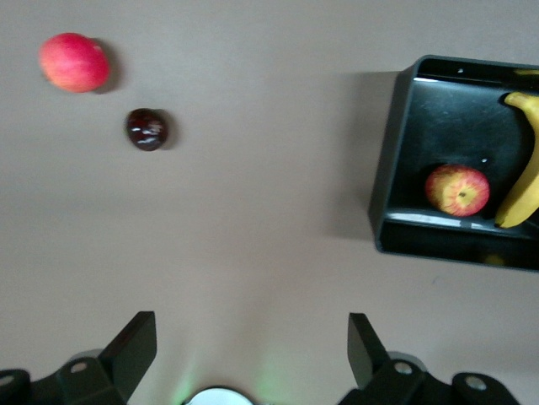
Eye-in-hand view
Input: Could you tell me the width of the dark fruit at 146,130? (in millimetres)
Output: 55 millimetres
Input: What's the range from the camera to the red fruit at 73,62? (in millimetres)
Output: 419 millimetres
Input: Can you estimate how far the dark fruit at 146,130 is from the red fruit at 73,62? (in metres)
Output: 0.121 metres
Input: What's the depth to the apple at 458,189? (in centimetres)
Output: 42.7 centimetres
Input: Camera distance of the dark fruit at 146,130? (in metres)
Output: 0.454 metres
